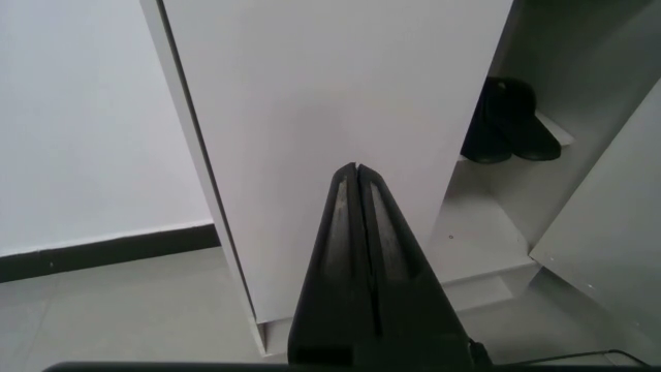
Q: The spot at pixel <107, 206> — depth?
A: 27.3in
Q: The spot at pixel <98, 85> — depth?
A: 20.9in
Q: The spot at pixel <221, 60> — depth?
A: 10.4in
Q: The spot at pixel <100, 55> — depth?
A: 19.8in
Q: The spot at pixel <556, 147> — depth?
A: 20.3in
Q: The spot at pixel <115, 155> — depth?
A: 24.4in
